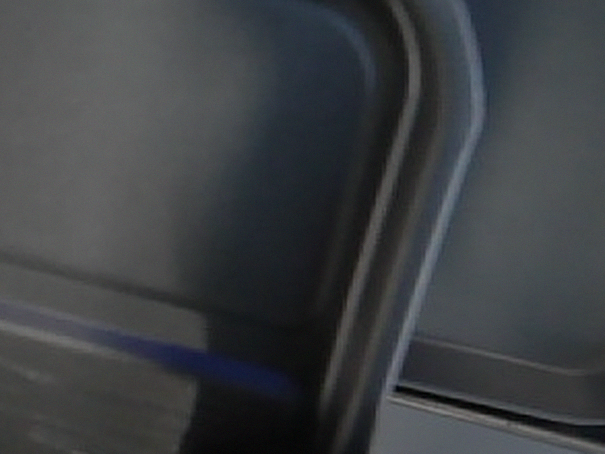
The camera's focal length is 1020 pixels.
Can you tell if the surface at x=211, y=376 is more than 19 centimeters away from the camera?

No

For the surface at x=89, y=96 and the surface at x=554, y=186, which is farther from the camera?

surface at x=554, y=186

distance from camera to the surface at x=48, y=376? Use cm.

13.5

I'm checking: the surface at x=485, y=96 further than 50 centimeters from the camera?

No

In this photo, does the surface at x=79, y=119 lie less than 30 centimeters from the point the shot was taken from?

Yes

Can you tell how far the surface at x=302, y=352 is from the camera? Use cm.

12.3

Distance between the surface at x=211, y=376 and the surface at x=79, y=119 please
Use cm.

3.6

